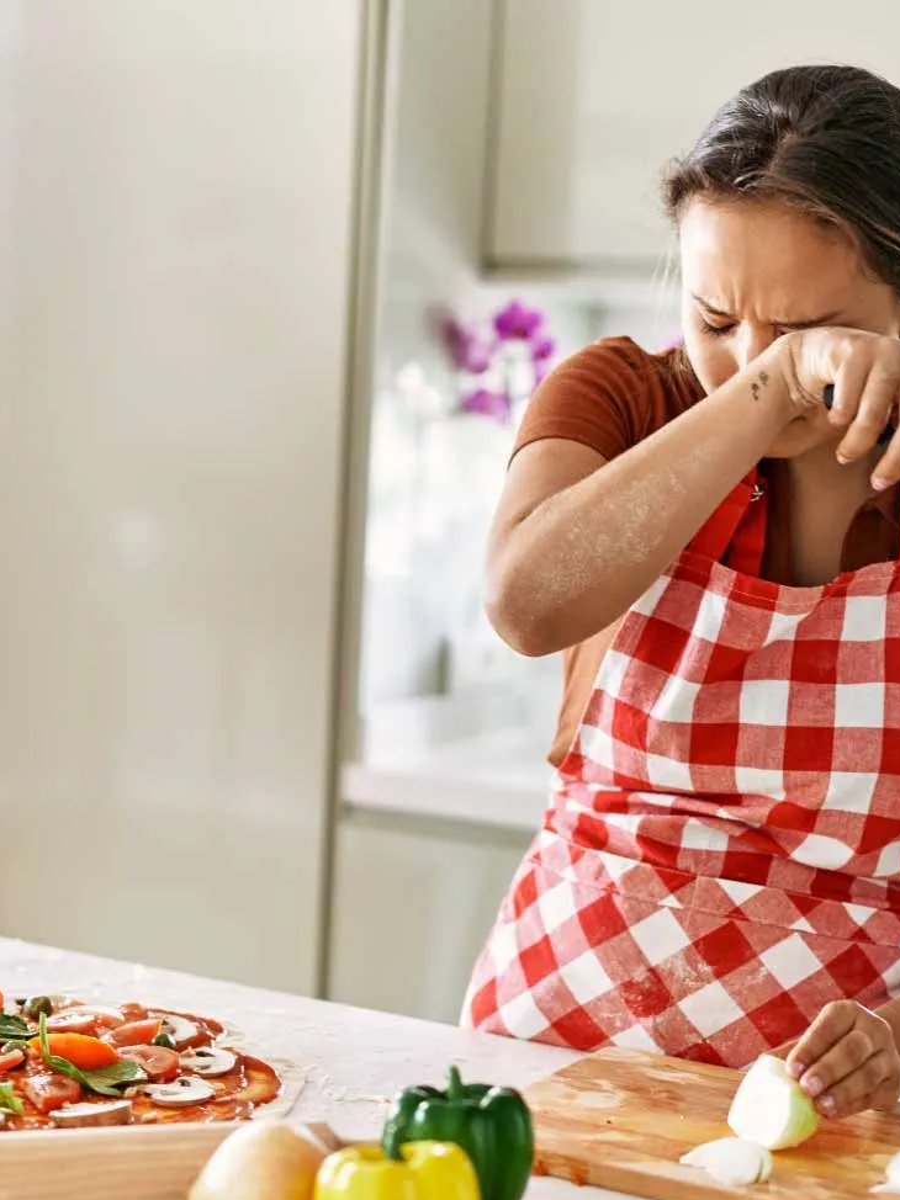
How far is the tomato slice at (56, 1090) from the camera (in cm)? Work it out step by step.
Edges: (24, 1092), (82, 1092)
Real size ≈ 3.4 cm
Size in pixels = 82 − 24 = 58 px
Focal length ≈ 1820 px
Distance = focal length × real size / size in pixels = 1820 × 3.4 / 58 = 106.7 cm
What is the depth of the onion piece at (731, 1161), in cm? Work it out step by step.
Edges: (687, 1152), (768, 1177)
Real size ≈ 4.7 cm
Size in pixels = √((768 − 687)² + (1177 − 1152)²) = 85 px
Distance = focal length × real size / size in pixels = 1820 × 4.7 / 85 = 100.6 cm
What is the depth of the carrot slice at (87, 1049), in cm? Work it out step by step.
Edges: (46, 1040), (119, 1061)
Real size ≈ 4.7 cm
Size in pixels = √((119 − 46)² + (1061 − 1040)²) = 76 px
Distance = focal length × real size / size in pixels = 1820 × 4.7 / 76 = 112.6 cm
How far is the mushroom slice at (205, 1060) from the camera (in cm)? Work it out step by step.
Edges: (179, 1061), (237, 1061)
Real size ≈ 3.6 cm
Size in pixels = 237 − 179 = 58 px
Distance = focal length × real size / size in pixels = 1820 × 3.6 / 58 = 113.0 cm
